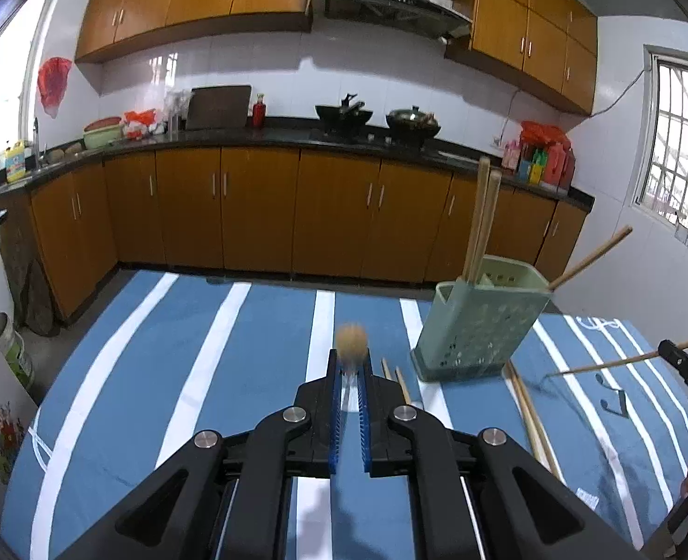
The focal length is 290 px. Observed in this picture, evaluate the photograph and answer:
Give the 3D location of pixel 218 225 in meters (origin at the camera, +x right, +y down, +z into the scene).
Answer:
(-0.639, -0.278, 1.357)

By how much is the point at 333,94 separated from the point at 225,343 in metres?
1.722

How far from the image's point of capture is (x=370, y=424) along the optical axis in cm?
7.2

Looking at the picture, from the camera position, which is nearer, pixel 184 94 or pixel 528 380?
pixel 528 380

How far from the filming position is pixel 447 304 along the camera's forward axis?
276mm

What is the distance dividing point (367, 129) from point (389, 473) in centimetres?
190.4

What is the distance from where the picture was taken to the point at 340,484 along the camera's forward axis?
20.3 cm

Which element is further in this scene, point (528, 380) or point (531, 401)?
point (528, 380)

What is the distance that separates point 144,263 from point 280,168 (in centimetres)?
101.5

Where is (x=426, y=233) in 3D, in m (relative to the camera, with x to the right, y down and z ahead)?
(0.440, -0.251, 1.482)

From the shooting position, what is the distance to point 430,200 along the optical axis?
1.381 meters

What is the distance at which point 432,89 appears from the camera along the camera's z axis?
152.9cm

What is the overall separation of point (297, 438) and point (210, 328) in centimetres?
31.6

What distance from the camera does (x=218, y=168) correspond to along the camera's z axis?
3.939 feet

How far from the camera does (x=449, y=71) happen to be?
4.778 ft

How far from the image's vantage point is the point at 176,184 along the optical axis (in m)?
1.205

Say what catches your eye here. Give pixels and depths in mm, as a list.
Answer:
- blue striped tablecloth [164, 356]: 285 mm
- green perforated holder [481, 328]: 277 mm

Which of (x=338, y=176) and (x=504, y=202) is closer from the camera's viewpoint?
(x=338, y=176)
